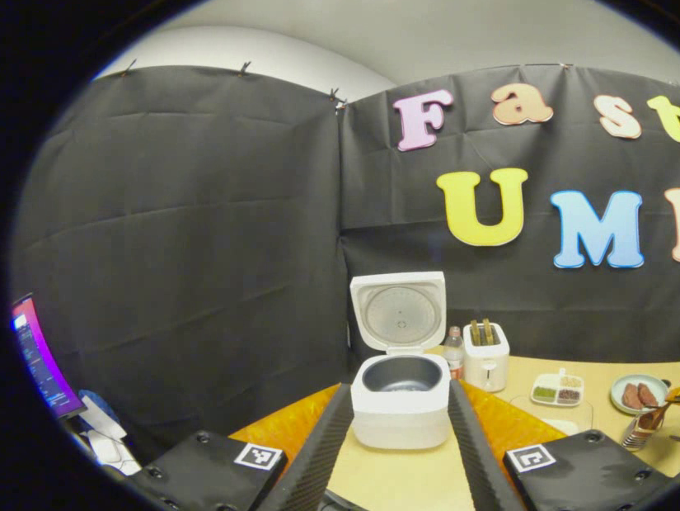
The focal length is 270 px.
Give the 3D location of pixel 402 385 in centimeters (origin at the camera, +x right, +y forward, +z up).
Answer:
(17.3, 69.8, -45.3)

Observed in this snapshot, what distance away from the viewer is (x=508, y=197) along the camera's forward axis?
0.821m

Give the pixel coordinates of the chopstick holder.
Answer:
(639, 435)

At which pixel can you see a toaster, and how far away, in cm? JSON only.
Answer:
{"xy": [486, 355], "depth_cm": 60.6}

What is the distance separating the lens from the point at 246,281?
1007 millimetres

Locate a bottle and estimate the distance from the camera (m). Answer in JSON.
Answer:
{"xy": [453, 351], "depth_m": 0.712}

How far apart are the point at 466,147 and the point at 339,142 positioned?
77.9 centimetres

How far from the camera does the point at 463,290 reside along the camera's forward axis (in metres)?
0.997

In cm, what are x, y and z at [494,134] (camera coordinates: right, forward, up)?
(59.8, 84.5, 59.5)

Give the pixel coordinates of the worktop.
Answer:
[401,483]

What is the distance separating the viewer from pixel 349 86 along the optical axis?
7.714 ft

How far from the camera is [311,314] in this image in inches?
47.34

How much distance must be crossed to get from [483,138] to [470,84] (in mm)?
376

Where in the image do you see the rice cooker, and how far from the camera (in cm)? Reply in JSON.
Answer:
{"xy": [401, 400], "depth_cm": 47.2}

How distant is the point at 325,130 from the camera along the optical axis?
1383 mm

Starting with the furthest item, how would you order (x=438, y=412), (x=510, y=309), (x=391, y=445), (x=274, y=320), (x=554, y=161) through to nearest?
(x=274, y=320), (x=510, y=309), (x=554, y=161), (x=391, y=445), (x=438, y=412)

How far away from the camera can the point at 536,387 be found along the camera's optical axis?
535 mm

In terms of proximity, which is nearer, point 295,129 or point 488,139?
point 488,139

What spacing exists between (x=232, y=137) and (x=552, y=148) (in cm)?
130.4

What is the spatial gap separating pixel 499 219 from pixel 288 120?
1156 mm

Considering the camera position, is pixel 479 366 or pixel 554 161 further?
pixel 554 161

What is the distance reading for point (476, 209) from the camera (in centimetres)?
93.3
